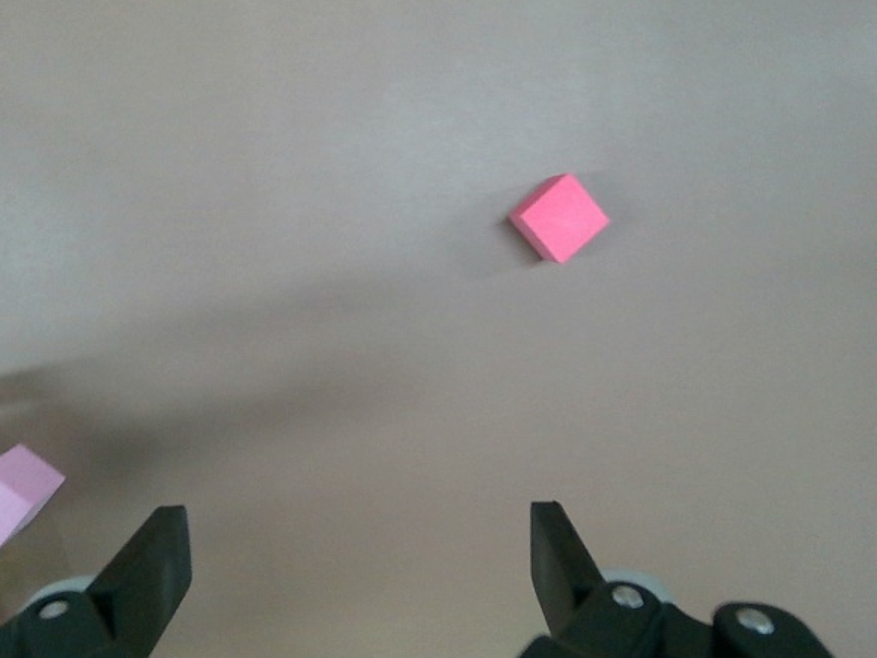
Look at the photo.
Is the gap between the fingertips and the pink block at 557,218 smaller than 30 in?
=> yes
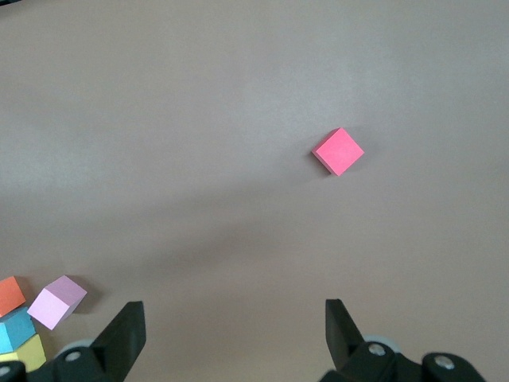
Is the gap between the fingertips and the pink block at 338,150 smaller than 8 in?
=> no
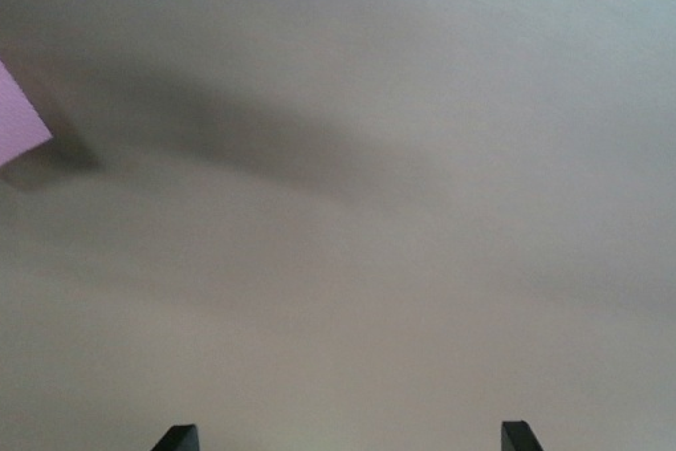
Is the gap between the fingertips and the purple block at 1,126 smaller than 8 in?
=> no
